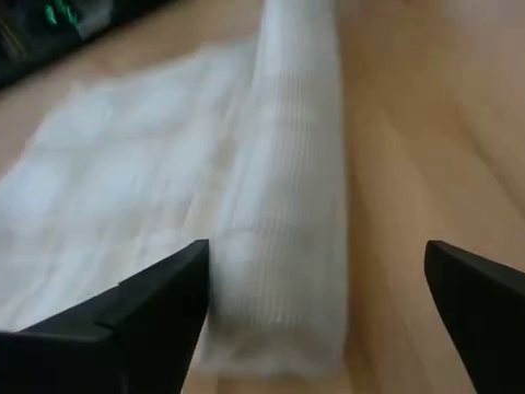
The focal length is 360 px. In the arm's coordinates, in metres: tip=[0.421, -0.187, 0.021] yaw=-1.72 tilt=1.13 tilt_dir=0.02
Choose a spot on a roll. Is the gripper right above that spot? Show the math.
Roll: pixel (282, 263)
Going straight down, the gripper lands at: (345, 303)
Error right in the image ≈ -0.010 m
Error up in the image ≈ -0.002 m
Image right, in the arm's axes = (cos(yaw), sin(yaw)) = (cos(-1.72), sin(-1.72)) = (-0.149, -0.989)
Image up, in the arm's axes = (-sin(yaw), cos(yaw)) = (0.989, -0.149)
Move = error right × image right + error up × image up = -0.010 × (-0.149, -0.989) + (-0.002) × (0.989, -0.149) = (0.000, 0.010) m
Target = tip + move = (0.421, -0.187) + (0.000, 0.010) = (0.421, -0.177) m
Distance to move = √(0.000² + 0.010²) = 0.010 m
Lined up (within 0.02 m)? 0.010 < 0.02, so yes
